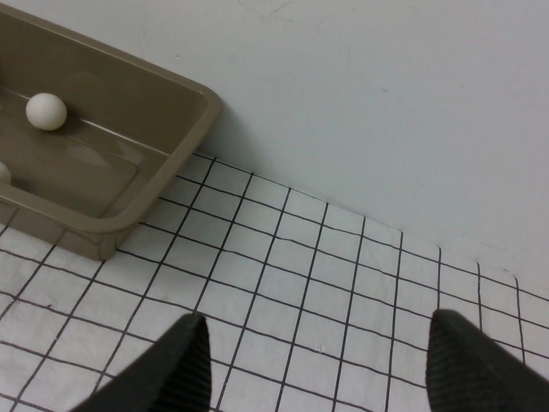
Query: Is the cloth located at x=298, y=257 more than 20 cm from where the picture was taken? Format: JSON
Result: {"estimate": true}
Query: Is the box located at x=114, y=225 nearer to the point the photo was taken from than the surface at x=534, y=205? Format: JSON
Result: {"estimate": true}
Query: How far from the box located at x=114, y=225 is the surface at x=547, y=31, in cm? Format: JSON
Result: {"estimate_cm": 39.0}
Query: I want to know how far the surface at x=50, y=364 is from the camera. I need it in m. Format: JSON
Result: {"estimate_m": 0.426}
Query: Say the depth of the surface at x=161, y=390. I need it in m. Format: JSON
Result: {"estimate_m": 0.083}
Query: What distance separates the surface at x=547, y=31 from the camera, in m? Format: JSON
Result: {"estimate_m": 0.427}
